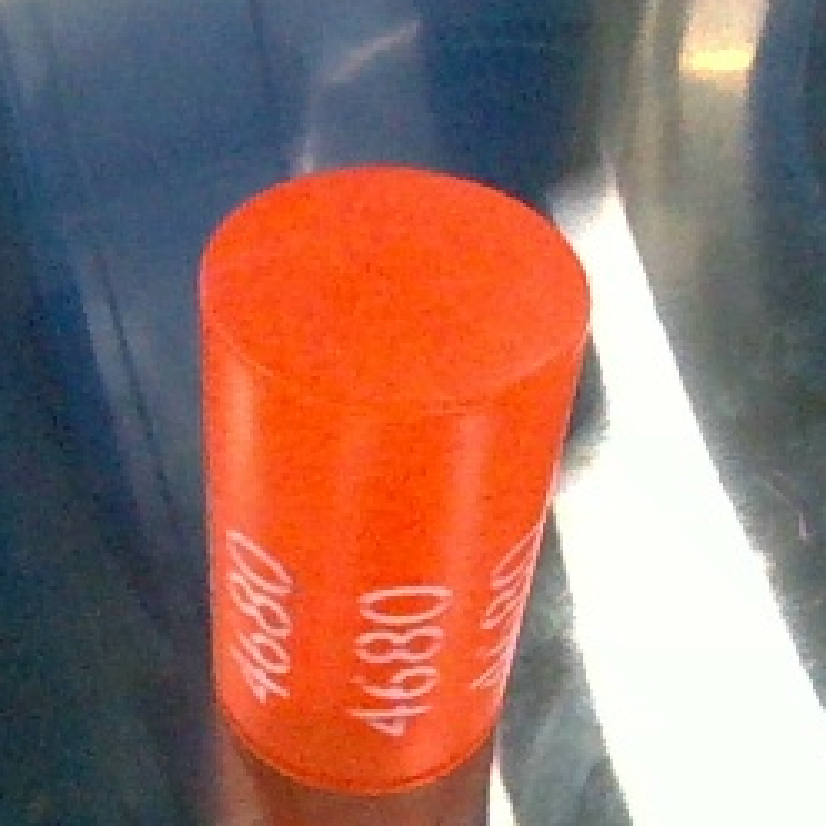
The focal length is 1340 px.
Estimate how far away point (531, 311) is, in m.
0.157
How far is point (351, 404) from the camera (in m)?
0.149
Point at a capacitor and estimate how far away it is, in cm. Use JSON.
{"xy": [391, 471], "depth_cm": 15.3}
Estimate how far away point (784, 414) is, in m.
0.272
